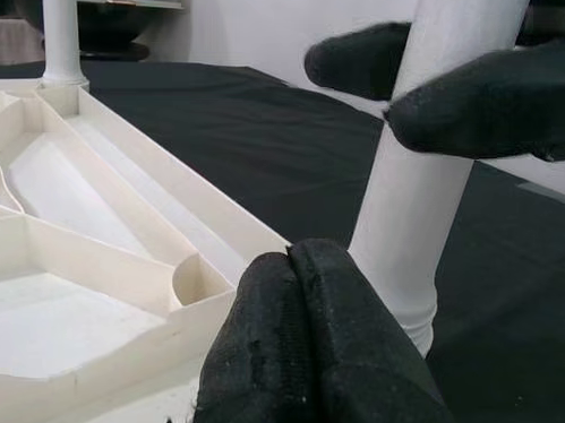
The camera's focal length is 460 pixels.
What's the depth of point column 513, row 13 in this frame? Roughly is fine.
144 millimeters
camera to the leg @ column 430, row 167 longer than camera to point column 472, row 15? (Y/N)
Y
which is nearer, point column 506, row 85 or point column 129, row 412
point column 506, row 85
